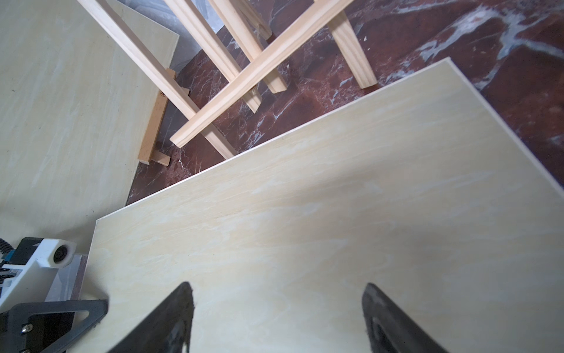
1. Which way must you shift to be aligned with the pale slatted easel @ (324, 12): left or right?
Right
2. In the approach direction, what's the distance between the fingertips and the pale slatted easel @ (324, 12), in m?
About 0.114 m
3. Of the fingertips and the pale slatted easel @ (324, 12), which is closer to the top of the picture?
The pale slatted easel @ (324, 12)
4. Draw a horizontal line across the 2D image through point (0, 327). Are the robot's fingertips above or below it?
Above
